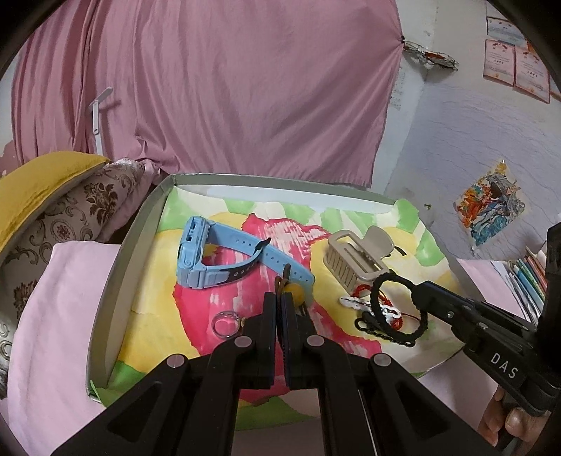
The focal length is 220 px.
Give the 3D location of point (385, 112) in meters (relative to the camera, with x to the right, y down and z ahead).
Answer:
(0.579, -0.702, 0.886)

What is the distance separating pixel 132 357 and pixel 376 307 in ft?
0.519

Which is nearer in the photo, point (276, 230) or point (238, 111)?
point (276, 230)

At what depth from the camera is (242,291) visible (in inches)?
6.39

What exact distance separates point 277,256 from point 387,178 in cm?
130.8

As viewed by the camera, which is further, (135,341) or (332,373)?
(135,341)

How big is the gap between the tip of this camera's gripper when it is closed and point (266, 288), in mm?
40

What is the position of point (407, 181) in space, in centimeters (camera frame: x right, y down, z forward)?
(77.0, -37.1, 107.3)

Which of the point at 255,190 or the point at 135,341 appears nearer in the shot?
the point at 135,341

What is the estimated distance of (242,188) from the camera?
26.1 cm

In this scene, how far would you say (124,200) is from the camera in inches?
24.09

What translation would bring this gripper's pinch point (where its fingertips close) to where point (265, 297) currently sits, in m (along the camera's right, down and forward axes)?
(-0.006, -0.007, -0.021)

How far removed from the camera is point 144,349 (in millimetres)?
105

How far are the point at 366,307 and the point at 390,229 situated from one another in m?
0.179

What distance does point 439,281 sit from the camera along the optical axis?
0.210 metres

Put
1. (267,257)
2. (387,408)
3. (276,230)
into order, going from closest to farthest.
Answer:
1. (387,408)
2. (267,257)
3. (276,230)

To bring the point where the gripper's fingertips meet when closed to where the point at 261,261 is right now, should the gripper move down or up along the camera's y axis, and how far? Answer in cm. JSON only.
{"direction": "up", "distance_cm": 2.0}

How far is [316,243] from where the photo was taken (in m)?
0.226

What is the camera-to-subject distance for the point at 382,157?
109.2cm

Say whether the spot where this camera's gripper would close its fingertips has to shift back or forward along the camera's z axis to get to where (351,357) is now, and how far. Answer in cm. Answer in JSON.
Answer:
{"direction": "back", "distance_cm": 5.9}

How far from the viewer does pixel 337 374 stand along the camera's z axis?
59mm

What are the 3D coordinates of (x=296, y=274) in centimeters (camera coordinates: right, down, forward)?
(1.5, 2.4, 17.1)

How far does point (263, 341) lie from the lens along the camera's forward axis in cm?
7.9

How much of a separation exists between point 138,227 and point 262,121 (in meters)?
0.946

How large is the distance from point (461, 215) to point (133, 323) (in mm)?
1131

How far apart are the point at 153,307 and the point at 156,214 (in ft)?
0.342

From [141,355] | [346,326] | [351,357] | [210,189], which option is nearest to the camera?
[351,357]
